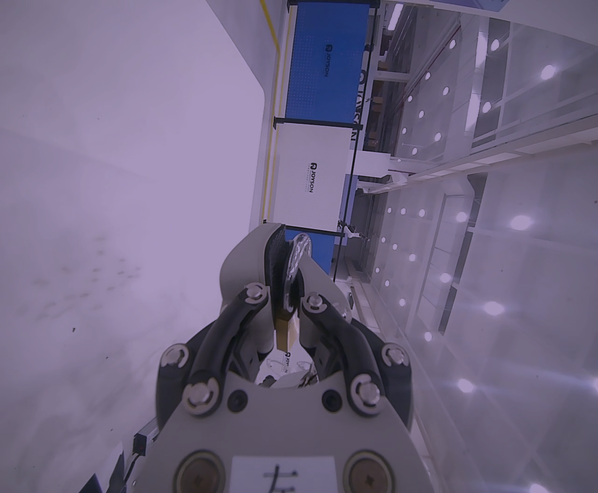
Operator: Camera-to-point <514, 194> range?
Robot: 4.44 meters
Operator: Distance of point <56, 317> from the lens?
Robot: 0.18 meters
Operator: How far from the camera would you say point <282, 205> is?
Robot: 3.37 meters
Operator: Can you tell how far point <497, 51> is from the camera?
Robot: 3.97 meters
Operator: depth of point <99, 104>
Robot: 0.18 meters
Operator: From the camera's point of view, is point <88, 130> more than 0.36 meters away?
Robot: No
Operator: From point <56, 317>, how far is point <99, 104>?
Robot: 0.19 meters
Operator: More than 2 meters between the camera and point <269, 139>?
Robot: Yes
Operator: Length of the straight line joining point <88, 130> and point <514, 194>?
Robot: 6.57 meters
